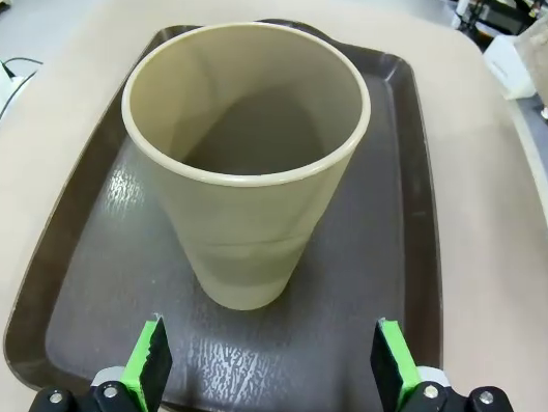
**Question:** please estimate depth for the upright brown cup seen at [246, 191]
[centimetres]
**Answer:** 10.8 centimeters from the camera.

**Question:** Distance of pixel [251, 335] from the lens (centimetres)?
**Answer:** That's 23.4 centimeters.

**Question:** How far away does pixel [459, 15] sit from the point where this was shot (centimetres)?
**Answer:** Roughly 214.4 centimeters from the viewpoint.

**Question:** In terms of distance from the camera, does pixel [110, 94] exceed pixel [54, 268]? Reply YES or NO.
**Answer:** YES

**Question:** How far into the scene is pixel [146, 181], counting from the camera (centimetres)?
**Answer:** Close to 29.2 centimeters.

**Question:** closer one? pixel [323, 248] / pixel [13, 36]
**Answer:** It's pixel [323, 248].

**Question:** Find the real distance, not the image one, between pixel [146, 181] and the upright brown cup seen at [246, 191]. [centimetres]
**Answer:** About 20.7 centimeters apart.

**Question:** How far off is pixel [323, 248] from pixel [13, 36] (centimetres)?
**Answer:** roughly 274.7 centimeters

